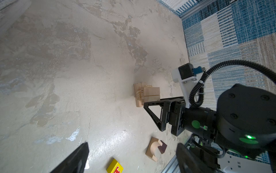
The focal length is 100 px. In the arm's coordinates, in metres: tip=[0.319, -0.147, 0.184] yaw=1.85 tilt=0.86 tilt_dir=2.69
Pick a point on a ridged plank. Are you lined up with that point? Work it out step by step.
Ridged plank: at (136, 92)
Spot straight below the gripper: (86, 114)
Gap right in the image ≈ 0.148 m
Gap up in the image ≈ 0.052 m
Image right, in the arm's axes = (cos(yaw), sin(yaw)) = (cos(1.85), sin(1.85)) = (-0.276, 0.961)
Image up, in the arm's axes = (-sin(yaw), cos(yaw)) = (-0.961, -0.276)
Move = gap right × image right + gap up × image up = 0.148 × (-0.276, 0.961) + 0.052 × (-0.961, -0.276) = (-0.091, 0.128) m
Goal = tip + move = (0.319, -0.147) + (-0.091, 0.128) = (0.228, -0.019) m
Length of the move = √((-0.091)² + 0.128²) = 0.157 m
Lined up (within 0.02 m)? 0.157 ≥ 0.02, so no
